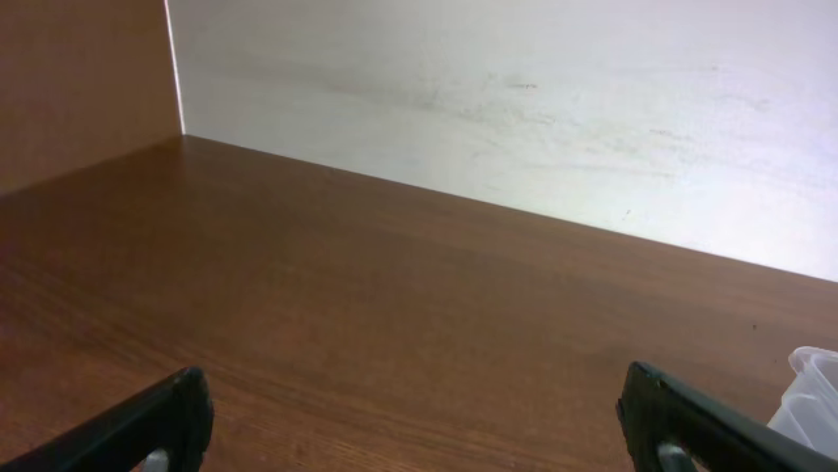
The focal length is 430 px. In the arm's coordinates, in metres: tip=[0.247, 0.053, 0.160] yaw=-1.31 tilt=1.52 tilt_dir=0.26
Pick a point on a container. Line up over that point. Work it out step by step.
Container: pixel (804, 420)
Spot straight below the gripper: below the picture
Offset right in the picture ≈ 0.235 m
Offset up in the picture ≈ 0.094 m
Picture right, in the arm's axes = (cos(yaw), sin(yaw)) = (cos(-1.31), sin(-1.31)) = (0.258, -0.966)
Picture up, in the arm's axes = (-sin(yaw), cos(yaw)) = (0.966, 0.258)
Move = offset right * picture right + offset up * picture up = 0.235 * (0.258, -0.966) + 0.094 * (0.966, 0.258) = (0.151, -0.203) m
Target = tip + move = (0.247, 0.053) + (0.151, -0.203) = (0.398, -0.150) m
Length of the move = sqrt(0.151^2 + (-0.203)^2) = 0.253 m
Already lined up (within 0.02 m)? 0.253 >= 0.02, so no
